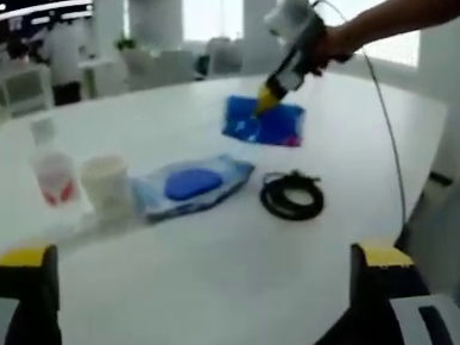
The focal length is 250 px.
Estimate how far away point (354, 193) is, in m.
0.398
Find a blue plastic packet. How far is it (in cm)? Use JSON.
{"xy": [279, 125], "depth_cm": 40.1}
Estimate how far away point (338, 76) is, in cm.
171.1
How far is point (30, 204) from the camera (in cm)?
38.3
